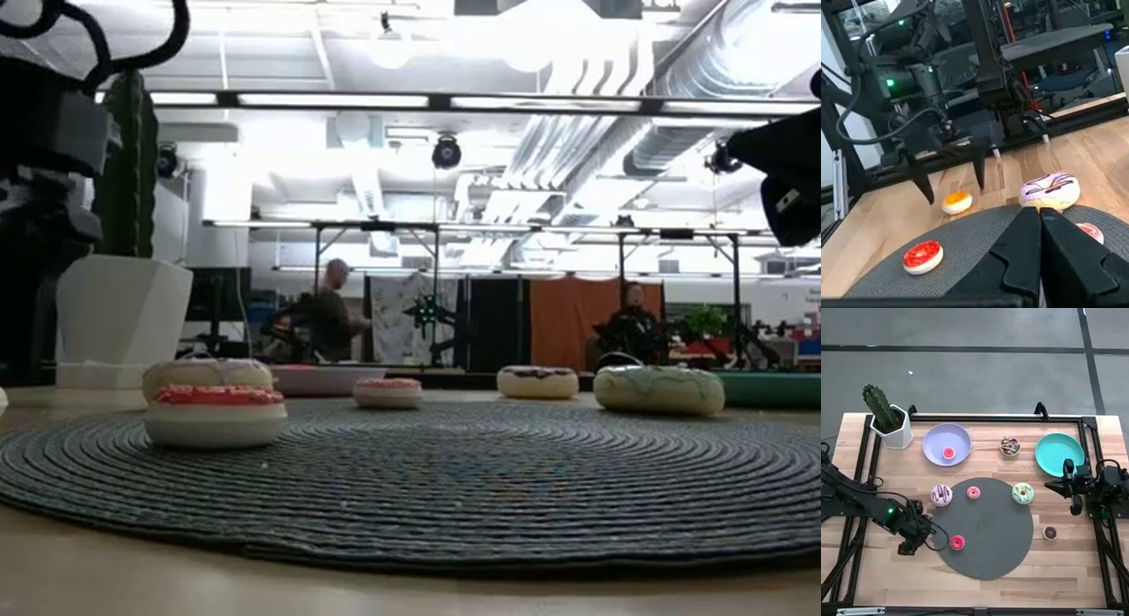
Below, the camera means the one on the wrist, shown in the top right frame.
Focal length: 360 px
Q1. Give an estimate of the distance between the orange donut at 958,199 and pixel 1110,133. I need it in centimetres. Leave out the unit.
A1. 31.9

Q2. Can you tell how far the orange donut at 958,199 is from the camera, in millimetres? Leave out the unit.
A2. 571

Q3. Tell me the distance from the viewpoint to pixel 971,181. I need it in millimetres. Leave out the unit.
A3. 669

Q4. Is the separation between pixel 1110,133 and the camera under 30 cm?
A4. nope

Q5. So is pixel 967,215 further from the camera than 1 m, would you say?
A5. nope

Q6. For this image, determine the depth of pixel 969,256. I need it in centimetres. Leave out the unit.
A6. 43.4

